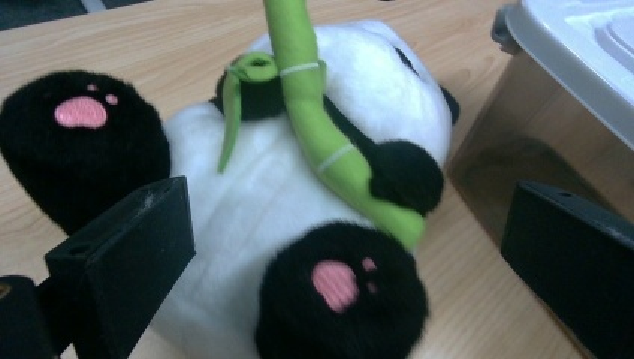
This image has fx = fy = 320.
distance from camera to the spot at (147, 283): 6.6 cm.
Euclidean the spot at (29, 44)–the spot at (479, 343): 42.4 cm.
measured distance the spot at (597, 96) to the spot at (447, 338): 15.1 cm.
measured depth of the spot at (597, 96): 14.3 cm.
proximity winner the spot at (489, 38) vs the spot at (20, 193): The spot at (20, 193).
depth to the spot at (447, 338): 19.6 cm.
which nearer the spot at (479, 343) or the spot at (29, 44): The spot at (479, 343).
